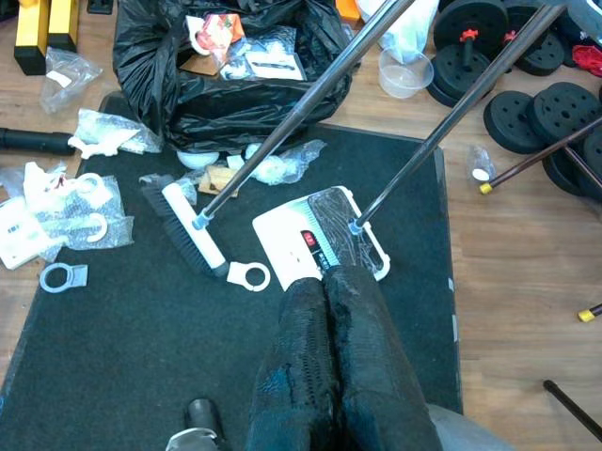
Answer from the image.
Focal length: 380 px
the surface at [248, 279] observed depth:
84 centimetres
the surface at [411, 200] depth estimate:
99 centimetres
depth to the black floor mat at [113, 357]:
75 centimetres
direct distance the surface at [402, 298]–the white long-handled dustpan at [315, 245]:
24 centimetres
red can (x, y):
Can't see any red can
